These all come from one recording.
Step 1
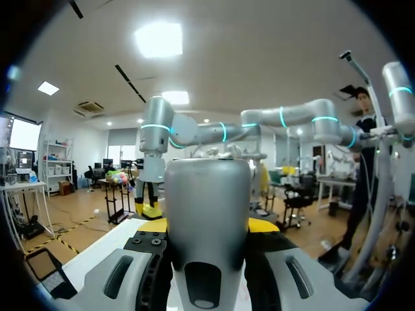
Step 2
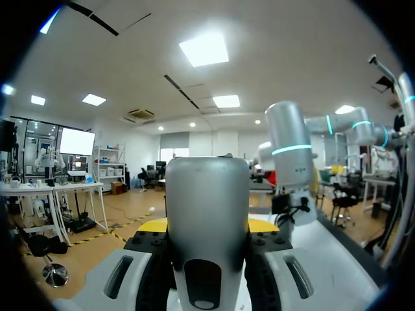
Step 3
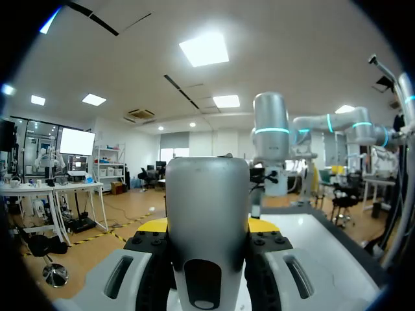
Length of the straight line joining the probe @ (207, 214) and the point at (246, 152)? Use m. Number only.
5.05
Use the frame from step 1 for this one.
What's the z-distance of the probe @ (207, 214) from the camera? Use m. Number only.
0.07
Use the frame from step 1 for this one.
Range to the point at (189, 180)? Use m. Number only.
0.07
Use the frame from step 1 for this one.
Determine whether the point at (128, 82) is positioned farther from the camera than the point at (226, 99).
No.
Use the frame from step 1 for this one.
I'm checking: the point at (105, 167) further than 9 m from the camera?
No.
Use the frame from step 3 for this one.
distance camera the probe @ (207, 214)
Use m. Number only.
0.07
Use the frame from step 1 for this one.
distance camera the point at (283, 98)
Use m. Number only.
2.75
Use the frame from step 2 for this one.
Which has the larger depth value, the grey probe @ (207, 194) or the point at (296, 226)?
point at (296, 226)
